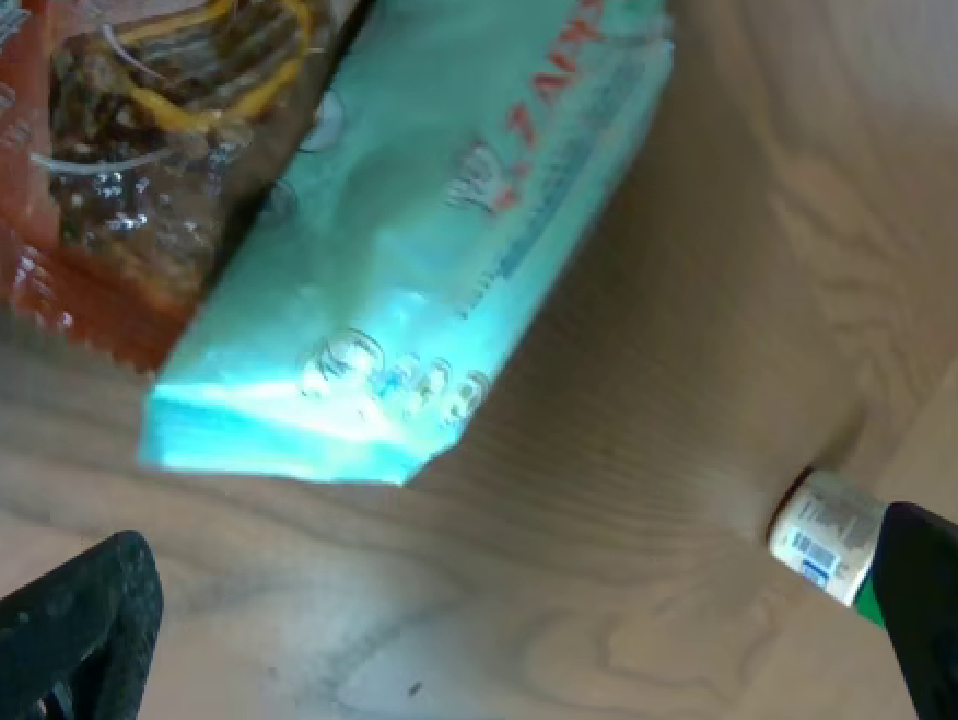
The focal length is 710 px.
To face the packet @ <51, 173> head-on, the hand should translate 5.6 cm left and 5.1 cm up.
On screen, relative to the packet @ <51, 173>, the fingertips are lower.
